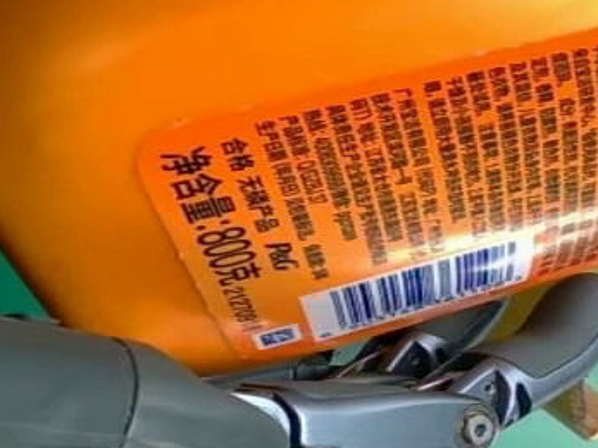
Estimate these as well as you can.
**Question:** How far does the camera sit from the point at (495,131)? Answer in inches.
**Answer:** 4.2 in from the camera.

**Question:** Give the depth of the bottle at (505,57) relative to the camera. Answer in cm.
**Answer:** It's 10.2 cm away.

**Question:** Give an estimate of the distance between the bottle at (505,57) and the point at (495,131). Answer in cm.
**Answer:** Somewhere around 1.1 cm.

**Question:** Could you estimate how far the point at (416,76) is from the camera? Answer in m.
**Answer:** I'd estimate 0.102 m.

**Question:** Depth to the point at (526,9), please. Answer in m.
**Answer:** Somewhere near 0.100 m.

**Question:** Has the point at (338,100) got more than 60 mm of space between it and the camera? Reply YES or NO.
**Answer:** YES

